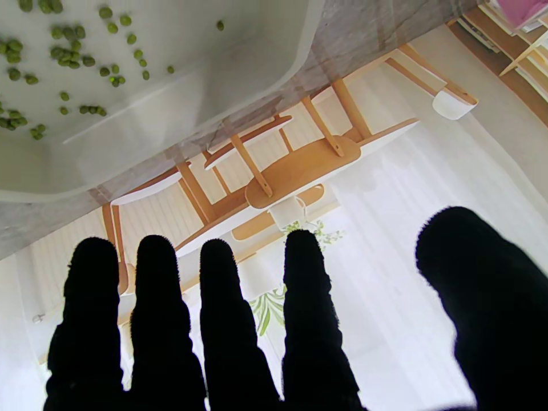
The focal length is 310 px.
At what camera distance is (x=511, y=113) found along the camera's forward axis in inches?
17.84

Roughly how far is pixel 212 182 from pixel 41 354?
1.159 ft

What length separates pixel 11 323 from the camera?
0.436m

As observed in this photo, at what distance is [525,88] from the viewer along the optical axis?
460 millimetres

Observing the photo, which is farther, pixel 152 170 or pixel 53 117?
pixel 152 170

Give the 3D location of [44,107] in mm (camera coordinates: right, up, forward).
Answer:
(-148, 63, 190)

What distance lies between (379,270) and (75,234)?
458 mm

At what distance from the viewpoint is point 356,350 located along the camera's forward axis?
39.7 centimetres

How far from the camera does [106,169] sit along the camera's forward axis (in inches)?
9.46

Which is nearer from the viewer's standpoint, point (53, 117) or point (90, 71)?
point (90, 71)

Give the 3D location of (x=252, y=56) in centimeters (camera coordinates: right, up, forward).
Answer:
(-1.7, 11.4, 23.9)

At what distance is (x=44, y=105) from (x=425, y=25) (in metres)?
0.499

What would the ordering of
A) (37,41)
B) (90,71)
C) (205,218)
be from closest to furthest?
(37,41) < (90,71) < (205,218)

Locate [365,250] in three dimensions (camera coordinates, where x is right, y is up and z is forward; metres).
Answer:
(0.120, -0.060, 0.424)

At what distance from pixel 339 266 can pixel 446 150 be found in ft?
0.722

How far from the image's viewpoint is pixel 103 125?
0.235 meters

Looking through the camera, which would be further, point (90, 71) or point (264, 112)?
point (264, 112)

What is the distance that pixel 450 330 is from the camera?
1.290 feet

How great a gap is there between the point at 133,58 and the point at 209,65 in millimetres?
61

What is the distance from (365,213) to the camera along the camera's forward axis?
1.435 ft

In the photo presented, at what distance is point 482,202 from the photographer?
0.426 metres

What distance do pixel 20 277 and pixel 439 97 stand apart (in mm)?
694

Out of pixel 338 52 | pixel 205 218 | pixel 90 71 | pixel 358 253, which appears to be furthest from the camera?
pixel 205 218
